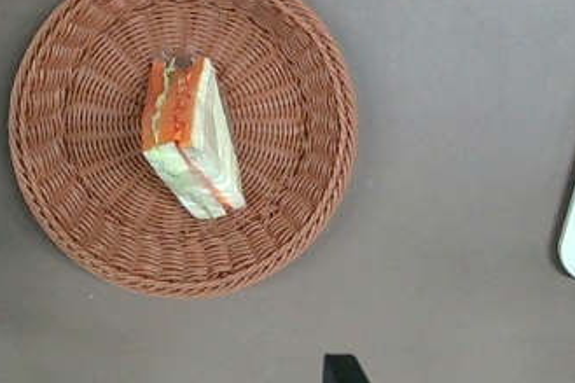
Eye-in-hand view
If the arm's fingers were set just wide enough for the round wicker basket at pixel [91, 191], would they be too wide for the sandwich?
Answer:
Yes.
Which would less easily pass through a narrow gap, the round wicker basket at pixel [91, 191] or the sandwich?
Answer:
The round wicker basket.
